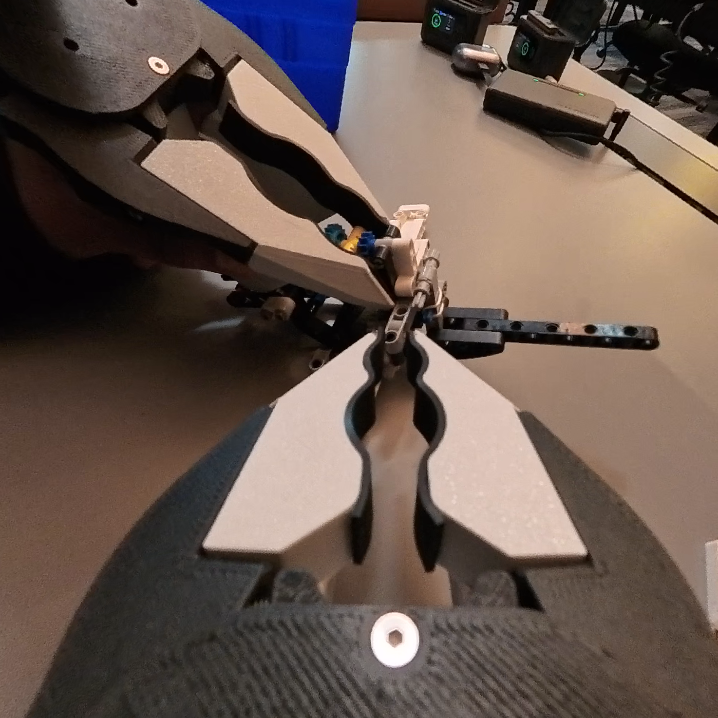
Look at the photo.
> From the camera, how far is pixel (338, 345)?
19.8 cm
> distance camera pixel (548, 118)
39.3 cm
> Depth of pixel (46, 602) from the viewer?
14.2 cm
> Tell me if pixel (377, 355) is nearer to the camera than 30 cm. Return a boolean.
true
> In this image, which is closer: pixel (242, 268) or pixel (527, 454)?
pixel (527, 454)
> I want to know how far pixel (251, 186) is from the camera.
14.8 cm
